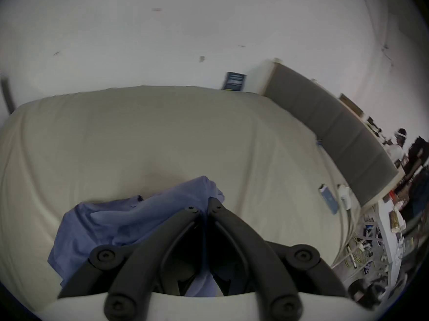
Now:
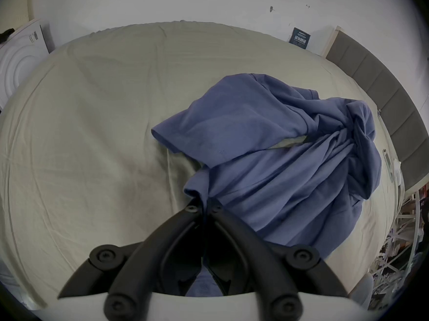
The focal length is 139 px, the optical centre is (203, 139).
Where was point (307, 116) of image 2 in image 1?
hidden
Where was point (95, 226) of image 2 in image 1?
out of view
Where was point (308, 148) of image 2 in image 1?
hidden
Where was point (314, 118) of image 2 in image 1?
hidden
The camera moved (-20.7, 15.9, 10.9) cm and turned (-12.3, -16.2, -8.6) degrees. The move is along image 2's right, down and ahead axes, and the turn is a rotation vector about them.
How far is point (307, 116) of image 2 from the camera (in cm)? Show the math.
Match in image 1: hidden, so can't triangulate
Depth by eye ≈ 17.4 cm
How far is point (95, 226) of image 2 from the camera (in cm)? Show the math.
Match in image 1: out of view, so can't triangulate
Depth by eye ≈ 9.0 cm
